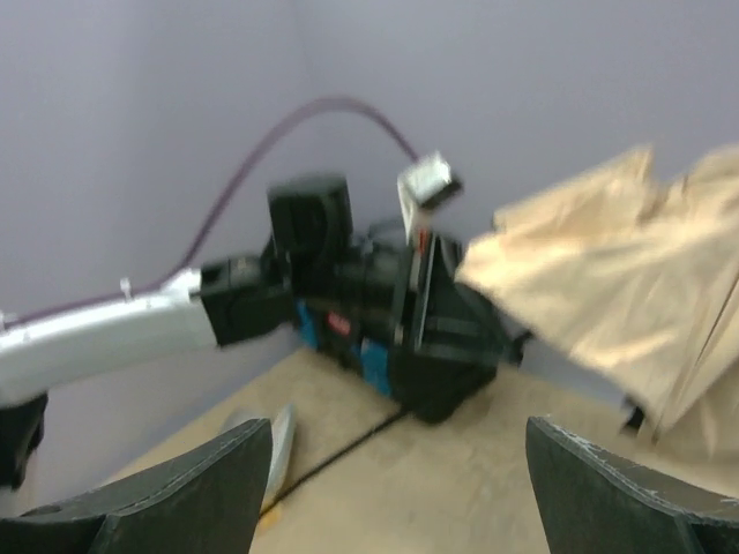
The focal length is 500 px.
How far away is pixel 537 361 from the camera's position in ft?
2.814

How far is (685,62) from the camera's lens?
520 millimetres

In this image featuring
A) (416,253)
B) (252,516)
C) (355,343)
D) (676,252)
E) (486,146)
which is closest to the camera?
(252,516)

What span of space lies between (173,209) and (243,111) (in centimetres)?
21.3

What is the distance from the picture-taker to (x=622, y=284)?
26.1 cm

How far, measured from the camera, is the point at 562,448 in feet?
0.353

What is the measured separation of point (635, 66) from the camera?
0.559 metres

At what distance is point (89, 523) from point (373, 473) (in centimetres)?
75.5

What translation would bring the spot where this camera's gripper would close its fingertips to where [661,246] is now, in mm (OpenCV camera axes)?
(152, -55, 118)

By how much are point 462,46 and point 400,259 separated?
0.456 m

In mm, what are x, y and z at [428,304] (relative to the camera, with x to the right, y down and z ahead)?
(48, 22, 397)

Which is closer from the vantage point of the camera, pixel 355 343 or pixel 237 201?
pixel 355 343

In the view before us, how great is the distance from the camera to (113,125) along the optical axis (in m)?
0.782

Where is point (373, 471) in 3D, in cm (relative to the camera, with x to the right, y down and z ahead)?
(0.8, 29.9, 76.6)

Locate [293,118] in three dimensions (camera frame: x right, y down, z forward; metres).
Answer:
(-0.142, -0.303, 0.972)

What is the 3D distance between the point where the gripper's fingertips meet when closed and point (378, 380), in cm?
67.5

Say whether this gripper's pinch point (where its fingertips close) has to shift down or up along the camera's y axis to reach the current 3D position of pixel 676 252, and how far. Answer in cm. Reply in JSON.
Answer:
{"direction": "up", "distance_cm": 5.2}

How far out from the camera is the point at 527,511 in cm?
64.7

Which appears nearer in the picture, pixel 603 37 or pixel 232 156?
pixel 603 37

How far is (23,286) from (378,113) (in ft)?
2.000

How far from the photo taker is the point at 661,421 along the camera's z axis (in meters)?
0.263

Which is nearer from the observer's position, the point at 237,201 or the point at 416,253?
the point at 416,253

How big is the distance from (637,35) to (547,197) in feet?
1.180

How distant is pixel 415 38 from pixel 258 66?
0.302 m

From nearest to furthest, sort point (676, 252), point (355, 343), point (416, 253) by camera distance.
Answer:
point (676, 252)
point (416, 253)
point (355, 343)

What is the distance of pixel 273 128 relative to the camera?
95.2 cm

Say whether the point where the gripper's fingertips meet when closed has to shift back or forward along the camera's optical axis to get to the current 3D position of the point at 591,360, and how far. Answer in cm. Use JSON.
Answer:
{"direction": "forward", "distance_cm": 11.7}
